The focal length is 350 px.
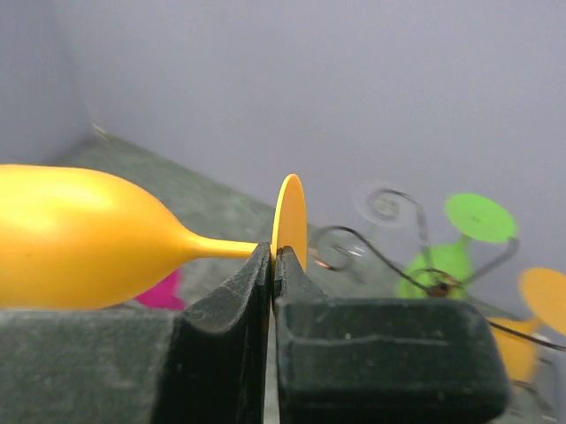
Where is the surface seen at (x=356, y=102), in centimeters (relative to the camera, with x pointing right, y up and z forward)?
(10.7, 17.1, 55.3)

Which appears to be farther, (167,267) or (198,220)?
(198,220)

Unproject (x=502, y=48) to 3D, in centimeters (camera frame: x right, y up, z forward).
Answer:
(25.7, 19.5, 41.5)

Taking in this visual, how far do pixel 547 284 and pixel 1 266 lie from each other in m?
0.411

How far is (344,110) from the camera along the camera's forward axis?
0.574 meters

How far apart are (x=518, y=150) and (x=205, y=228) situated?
58.1 cm

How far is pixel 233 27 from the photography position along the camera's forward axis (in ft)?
1.857

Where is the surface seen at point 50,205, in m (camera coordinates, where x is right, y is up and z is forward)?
(-0.109, 0.002, 0.157)

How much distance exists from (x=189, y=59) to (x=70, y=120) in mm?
420

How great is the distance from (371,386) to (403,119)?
556 millimetres

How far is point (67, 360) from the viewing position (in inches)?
1.23

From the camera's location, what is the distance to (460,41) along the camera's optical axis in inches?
17.02

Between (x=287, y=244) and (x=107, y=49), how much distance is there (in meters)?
0.775

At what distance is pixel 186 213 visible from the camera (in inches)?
30.40

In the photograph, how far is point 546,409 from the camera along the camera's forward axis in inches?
22.67

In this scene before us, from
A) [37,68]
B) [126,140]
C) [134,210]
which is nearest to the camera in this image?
[134,210]

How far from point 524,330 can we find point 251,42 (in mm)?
546

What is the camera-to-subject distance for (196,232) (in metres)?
0.739

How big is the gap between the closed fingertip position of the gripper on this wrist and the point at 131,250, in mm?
73

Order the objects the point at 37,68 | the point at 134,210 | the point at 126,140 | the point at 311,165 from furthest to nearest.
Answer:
the point at 126,140 > the point at 37,68 > the point at 311,165 > the point at 134,210

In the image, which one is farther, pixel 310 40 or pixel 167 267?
pixel 310 40

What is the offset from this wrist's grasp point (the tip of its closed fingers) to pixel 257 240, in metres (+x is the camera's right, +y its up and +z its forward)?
(-0.065, -0.050, 0.594)

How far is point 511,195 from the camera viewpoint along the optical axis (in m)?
0.532

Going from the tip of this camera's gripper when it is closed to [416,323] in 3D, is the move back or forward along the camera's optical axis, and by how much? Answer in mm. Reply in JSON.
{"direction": "back", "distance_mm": 116}

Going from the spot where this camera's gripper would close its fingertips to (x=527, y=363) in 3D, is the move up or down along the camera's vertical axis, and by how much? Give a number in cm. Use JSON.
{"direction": "down", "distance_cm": 14.9}

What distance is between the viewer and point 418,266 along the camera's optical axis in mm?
445

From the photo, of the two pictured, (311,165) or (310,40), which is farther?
(311,165)
